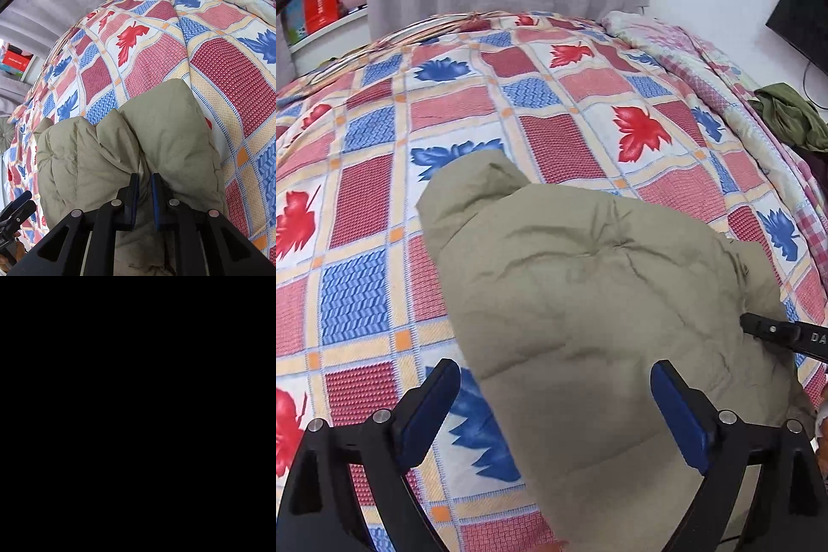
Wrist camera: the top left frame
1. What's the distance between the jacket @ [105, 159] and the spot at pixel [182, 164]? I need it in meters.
The distance is about 0.073m.
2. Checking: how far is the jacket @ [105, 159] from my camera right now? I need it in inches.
It's about 5.0in away.
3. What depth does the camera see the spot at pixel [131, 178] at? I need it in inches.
Its depth is about 4.1in.
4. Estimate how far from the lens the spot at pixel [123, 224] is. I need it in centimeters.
Maybe 6.2cm.
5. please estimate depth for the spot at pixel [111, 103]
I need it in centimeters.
Roughly 26.1cm from the viewpoint.
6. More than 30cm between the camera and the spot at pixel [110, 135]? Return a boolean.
false
